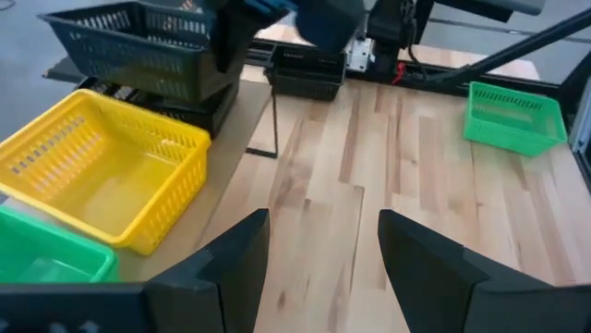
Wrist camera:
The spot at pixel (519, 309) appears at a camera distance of 4.7cm.
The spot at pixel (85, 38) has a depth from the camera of 24.5cm.
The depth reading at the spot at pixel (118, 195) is 28.6cm.
